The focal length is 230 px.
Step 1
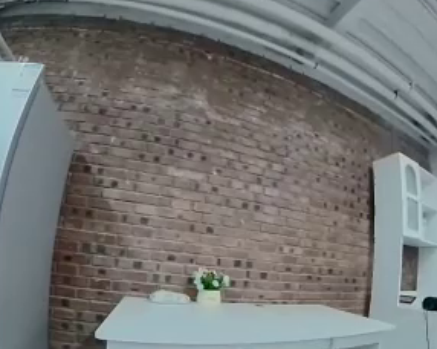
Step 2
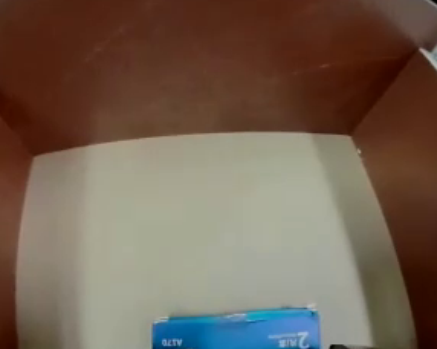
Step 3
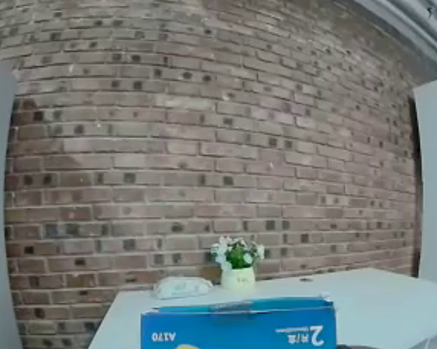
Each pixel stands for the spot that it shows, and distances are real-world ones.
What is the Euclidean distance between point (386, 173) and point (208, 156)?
About 1.03 metres.
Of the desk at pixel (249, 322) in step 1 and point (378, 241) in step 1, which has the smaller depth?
The desk at pixel (249, 322) in step 1 is the nearer one.
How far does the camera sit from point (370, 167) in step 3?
1.13 metres, roughly.
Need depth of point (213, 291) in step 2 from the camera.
Close to 0.13 metres.
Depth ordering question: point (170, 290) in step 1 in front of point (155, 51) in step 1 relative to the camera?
Yes
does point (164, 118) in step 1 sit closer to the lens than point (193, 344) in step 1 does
No
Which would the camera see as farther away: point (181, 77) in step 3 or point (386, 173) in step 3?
The more distant is point (386, 173) in step 3.
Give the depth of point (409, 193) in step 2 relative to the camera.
Estimated at 0.15 metres.
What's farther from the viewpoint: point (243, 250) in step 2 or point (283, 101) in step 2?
Point (283, 101) in step 2 is deeper.
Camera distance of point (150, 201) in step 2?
It's 0.16 metres away.
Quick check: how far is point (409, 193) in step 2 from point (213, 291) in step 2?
I'd say 0.16 metres.
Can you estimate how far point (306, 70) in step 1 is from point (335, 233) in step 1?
roughly 1.32 metres
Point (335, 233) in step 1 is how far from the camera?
Estimated at 1.49 metres.
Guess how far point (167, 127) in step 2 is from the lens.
Estimated at 0.19 metres.
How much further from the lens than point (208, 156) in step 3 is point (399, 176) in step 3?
Point (399, 176) in step 3 sits 0.33 metres further back.
